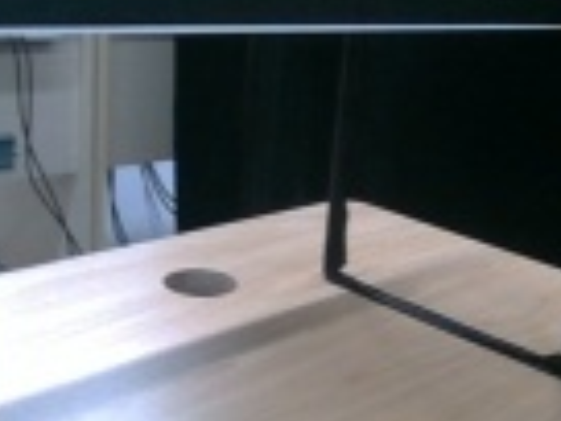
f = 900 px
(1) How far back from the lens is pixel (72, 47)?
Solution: around 206.9 centimeters
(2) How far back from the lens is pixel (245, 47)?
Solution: around 187.7 centimeters
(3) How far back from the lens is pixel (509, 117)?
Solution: around 166.1 centimeters
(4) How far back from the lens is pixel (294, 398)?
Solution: around 57.1 centimeters
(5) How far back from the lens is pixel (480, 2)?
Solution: around 39.7 centimeters
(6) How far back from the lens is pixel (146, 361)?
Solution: around 61.0 centimeters
